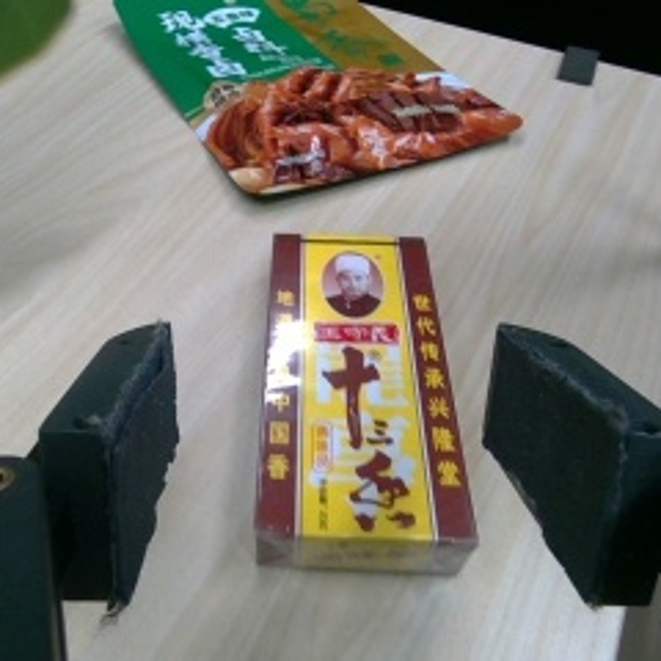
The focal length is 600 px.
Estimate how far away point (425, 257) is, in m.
0.223
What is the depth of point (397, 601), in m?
0.168
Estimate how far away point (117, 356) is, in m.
0.090
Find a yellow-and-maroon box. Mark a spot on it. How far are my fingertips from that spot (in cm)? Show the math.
Where the fingertips would meet: pixel (331, 370), depth ≈ 11.4 cm
Yellow-and-maroon box: pixel (362, 400), depth ≈ 18.1 cm
Ahead = object depth − fingertip depth = 18.1 − 11.4 = 6.7 cm
Right of the fingertips ≈ 1.5 cm
Down from the fingertips ≈ 1.4 cm
Distance = √(ahead² + right² + down²) = √(6.7² + 1.5² + 1.4²) = 7.0 cm
